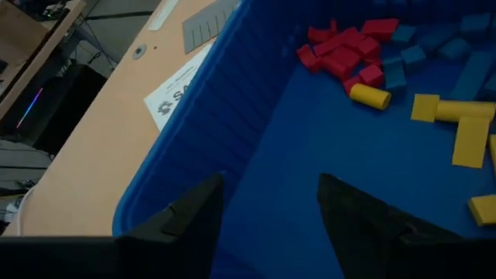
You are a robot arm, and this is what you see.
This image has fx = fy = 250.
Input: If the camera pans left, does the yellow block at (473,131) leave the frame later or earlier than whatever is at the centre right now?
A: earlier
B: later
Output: A
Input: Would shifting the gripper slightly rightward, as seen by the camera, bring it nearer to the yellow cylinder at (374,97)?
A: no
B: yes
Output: B
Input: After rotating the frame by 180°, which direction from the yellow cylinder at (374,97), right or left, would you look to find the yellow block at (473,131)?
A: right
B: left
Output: B
